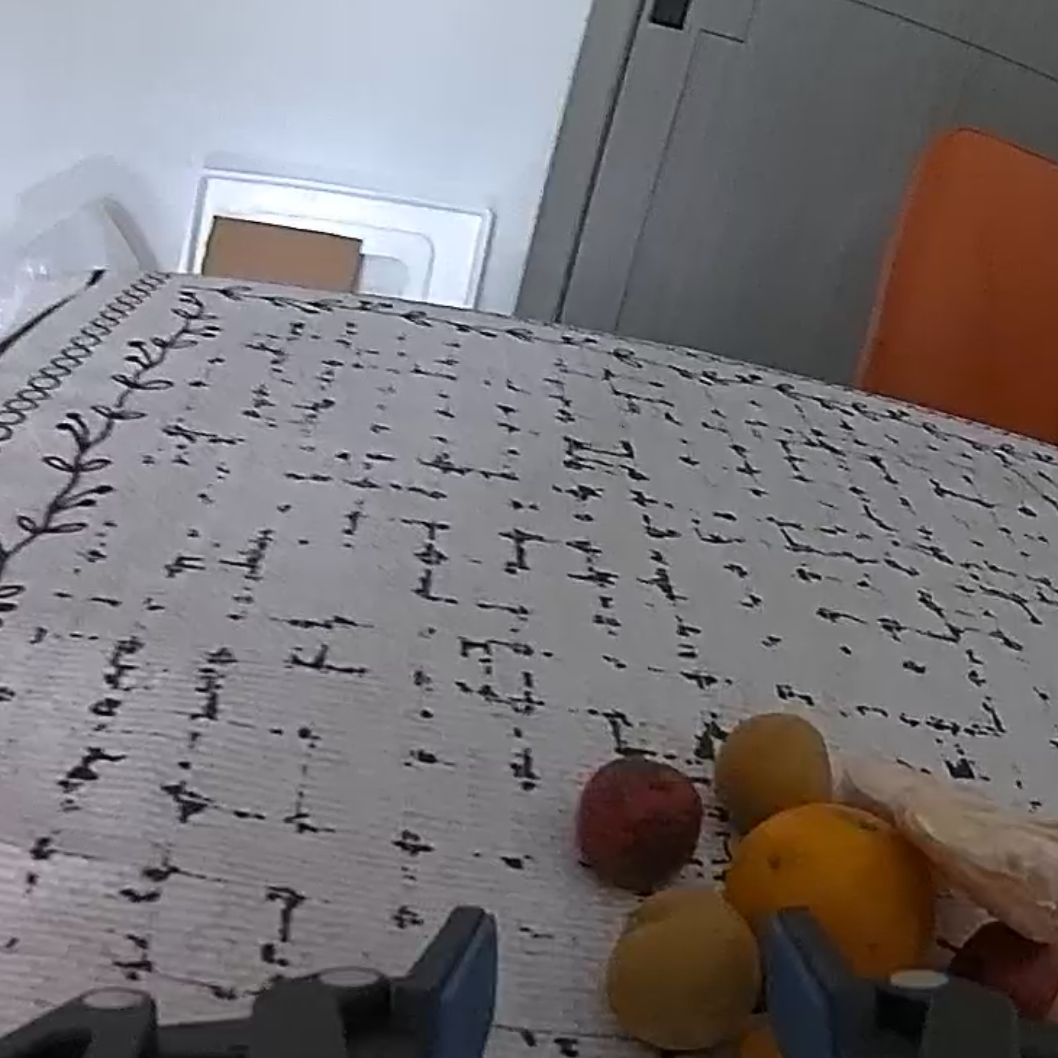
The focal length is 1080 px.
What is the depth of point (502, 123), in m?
1.472
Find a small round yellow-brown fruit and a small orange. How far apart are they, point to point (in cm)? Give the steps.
Small round yellow-brown fruit: pixel (684, 967), depth ≈ 16.9 cm
Small orange: pixel (821, 857), depth ≈ 18.1 cm
Offset across the image ≈ 2.9 cm
Depth offset = 18.1 - 16.9 = 1.2 cm
Straight-line distance = sqrt(offset across the image^2 + depth offset^2) = sqrt(2.9^2 + 1.2^2) = 3.1 cm
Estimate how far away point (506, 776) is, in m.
0.220
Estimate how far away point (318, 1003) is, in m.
0.093
